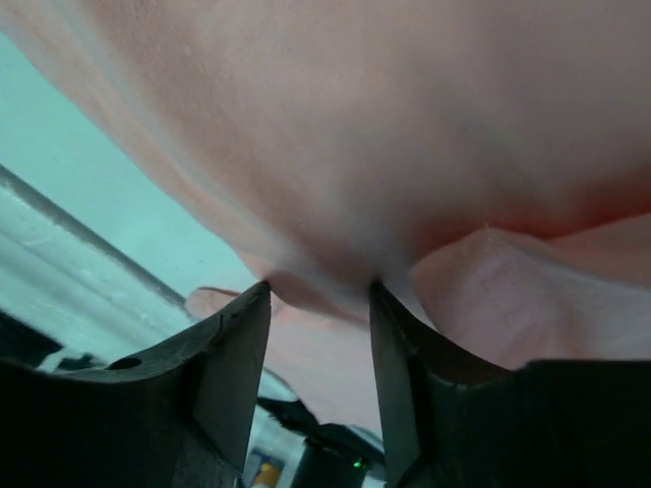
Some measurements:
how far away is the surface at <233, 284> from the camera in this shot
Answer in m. around 0.200 metres
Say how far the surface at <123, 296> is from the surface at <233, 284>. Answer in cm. around 12.9 centimetres
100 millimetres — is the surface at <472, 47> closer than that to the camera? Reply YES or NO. YES
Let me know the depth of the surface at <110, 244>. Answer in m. around 0.227 metres
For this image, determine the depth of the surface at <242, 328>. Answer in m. around 0.108 metres
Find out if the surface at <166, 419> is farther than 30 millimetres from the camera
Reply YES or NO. YES
